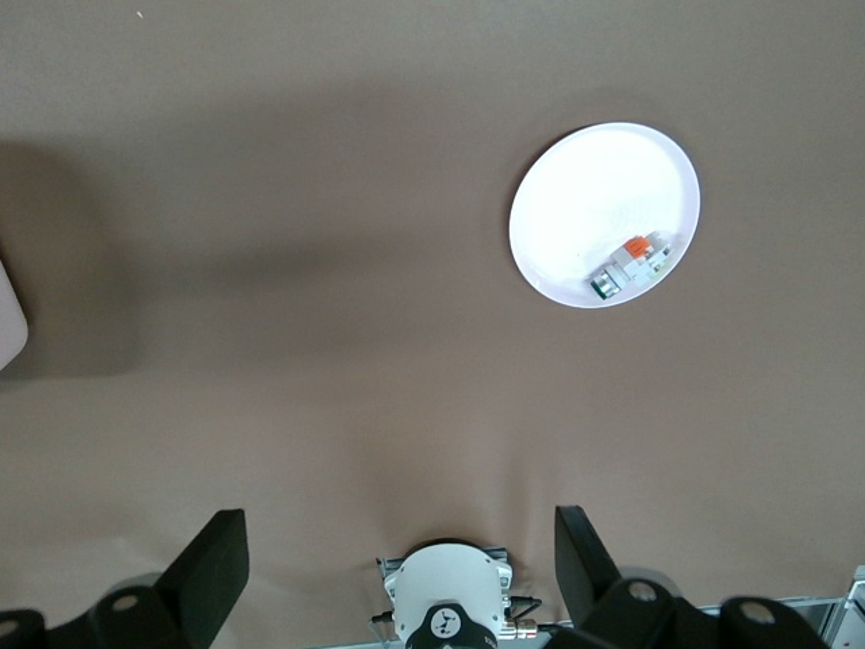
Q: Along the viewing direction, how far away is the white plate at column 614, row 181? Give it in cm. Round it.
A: 50 cm or so.
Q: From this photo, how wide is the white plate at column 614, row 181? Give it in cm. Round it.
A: Approximately 18 cm.
